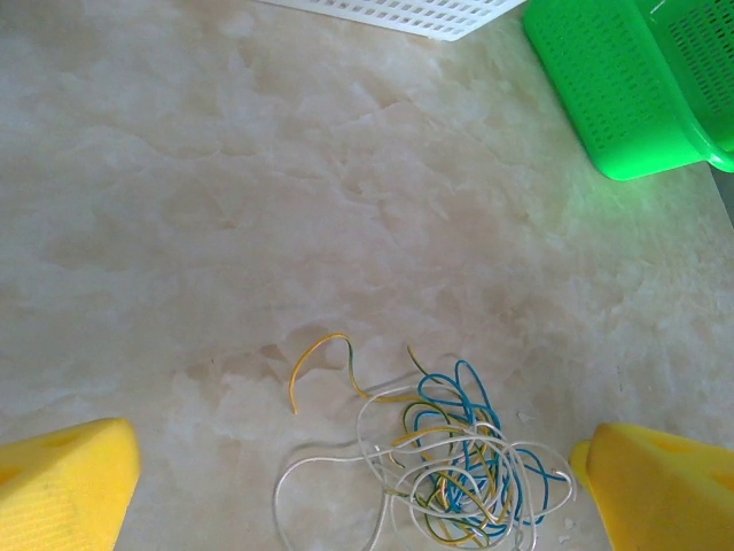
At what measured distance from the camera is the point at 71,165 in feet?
0.681

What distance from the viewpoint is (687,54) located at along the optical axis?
0.587 meters

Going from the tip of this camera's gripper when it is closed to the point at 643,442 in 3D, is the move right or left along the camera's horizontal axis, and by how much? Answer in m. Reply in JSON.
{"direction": "right", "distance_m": 0.050}

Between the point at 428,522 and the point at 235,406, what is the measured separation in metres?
0.120

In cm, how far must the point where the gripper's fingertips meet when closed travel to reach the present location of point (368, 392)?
15.6

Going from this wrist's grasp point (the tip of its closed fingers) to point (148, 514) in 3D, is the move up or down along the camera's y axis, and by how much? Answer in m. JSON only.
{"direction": "down", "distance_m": 0.062}

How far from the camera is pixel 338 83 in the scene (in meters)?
0.303

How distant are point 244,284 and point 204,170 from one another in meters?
0.065

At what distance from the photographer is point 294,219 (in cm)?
25.6

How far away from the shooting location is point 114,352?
19.4 cm

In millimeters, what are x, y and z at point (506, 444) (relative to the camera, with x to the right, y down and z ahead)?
(86, 97, 264)

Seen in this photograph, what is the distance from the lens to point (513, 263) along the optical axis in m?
0.334

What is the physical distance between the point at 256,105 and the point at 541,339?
249 millimetres

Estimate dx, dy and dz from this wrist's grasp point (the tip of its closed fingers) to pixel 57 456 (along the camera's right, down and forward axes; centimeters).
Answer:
(-5.1, -0.5, -2.0)

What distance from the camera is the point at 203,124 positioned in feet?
0.808

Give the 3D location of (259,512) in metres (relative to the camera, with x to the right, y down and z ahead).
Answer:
(-0.045, 0.106, 0.203)

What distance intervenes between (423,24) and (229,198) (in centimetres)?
21.3

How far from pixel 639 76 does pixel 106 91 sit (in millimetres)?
376

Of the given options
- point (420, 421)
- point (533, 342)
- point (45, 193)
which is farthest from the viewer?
point (533, 342)

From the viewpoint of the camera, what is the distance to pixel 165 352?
20.4 centimetres

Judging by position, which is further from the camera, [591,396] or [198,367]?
[591,396]

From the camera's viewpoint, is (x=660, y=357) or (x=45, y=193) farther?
(x=660, y=357)

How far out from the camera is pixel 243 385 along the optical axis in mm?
217

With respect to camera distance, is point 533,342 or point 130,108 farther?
point 533,342

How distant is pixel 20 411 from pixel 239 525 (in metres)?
0.100

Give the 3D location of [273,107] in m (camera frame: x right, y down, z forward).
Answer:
(-0.052, -0.104, 0.272)

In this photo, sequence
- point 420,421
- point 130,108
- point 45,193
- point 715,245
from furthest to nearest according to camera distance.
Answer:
point 715,245 > point 420,421 > point 130,108 > point 45,193
